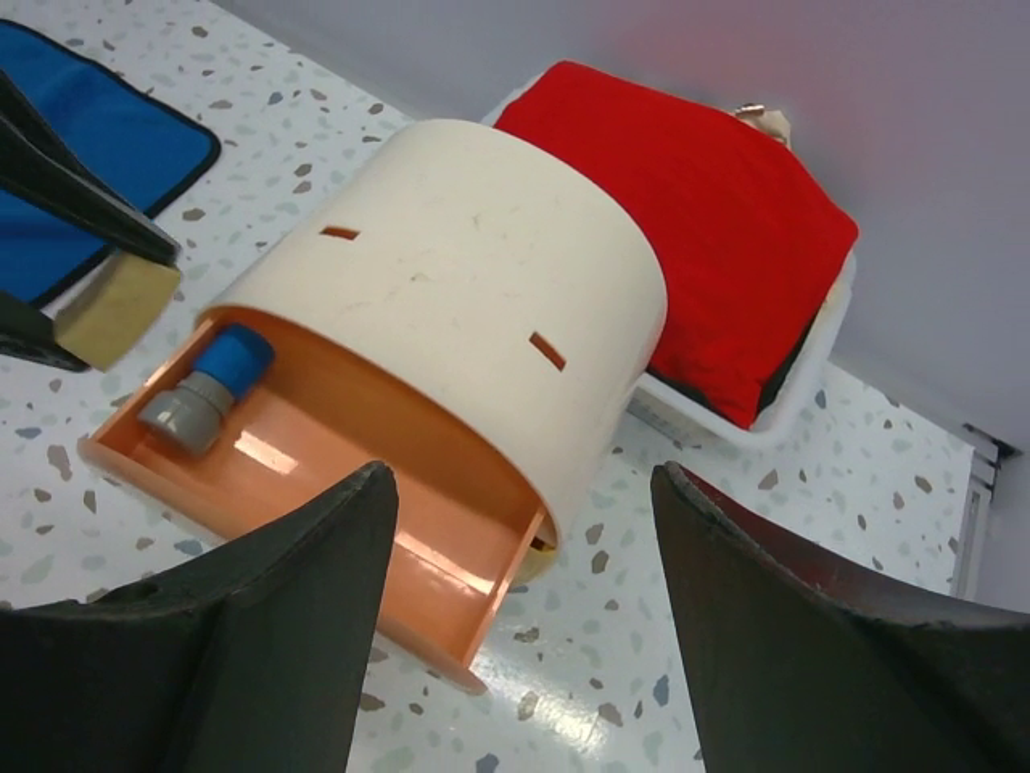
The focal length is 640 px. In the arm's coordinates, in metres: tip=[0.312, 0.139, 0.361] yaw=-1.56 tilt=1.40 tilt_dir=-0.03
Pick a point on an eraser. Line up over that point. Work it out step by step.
Eraser: at (118, 311)
Going straight down, the gripper lands at: (453, 611)
Offset right in the image ~ -0.099 m
Offset up in the image ~ 0.034 m
Image right, in the arm's axes = (cos(yaw), sin(yaw)) = (cos(-1.56), sin(-1.56)) = (0.011, -1.000)
Image up, in the arm's axes = (-sin(yaw), cos(yaw)) = (1.000, 0.011)
Move = offset right * image right + offset up * image up = -0.099 * (0.011, -1.000) + 0.034 * (1.000, 0.011) = (0.033, 0.099) m
Target = tip + move = (0.312, 0.139) + (0.033, 0.099) = (0.345, 0.238) m
Length of the move = sqrt(0.033**2 + 0.099**2) = 0.104 m
Lined up to begin with (within 0.02 m)? 0.104 >= 0.02, so no
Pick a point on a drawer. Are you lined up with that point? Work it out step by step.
Drawer: at (324, 467)
Going straight down, the gripper lands at: (453, 611)
Offset right in the image ~ -0.067 m
Offset up in the image ~ 0.066 m
Image right, in the arm's axes = (cos(yaw), sin(yaw)) = (cos(-1.56), sin(-1.56)) = (0.011, -1.000)
Image up, in the arm's axes = (-sin(yaw), cos(yaw)) = (1.000, 0.011)
Move = offset right * image right + offset up * image up = -0.067 * (0.011, -1.000) + 0.066 * (1.000, 0.011) = (0.065, 0.068) m
Target = tip + move = (0.312, 0.139) + (0.065, 0.068) = (0.377, 0.207) m
Length of the move = sqrt(0.065**2 + 0.068**2) = 0.094 m
Lined up (within 0.02 m)? 0.094 >= 0.02, so no
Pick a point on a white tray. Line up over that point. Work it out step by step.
White tray: at (805, 379)
Going straight down, the gripper lands at: (453, 611)
Offset right in the image ~ 0.274 m
Offset up in the image ~ 0.201 m
Image right, in the arm's axes = (cos(yaw), sin(yaw)) = (cos(-1.56), sin(-1.56)) = (0.011, -1.000)
Image up, in the arm's axes = (-sin(yaw), cos(yaw)) = (1.000, 0.011)
Move = offset right * image right + offset up * image up = 0.274 * (0.011, -1.000) + 0.201 * (1.000, 0.011) = (0.204, -0.272) m
Target = tip + move = (0.312, 0.139) + (0.204, -0.272) = (0.516, -0.133) m
Length of the move = sqrt(0.204**2 + (-0.272)**2) = 0.340 m
Lined up to begin with (within 0.02 m)? 0.340 >= 0.02, so no
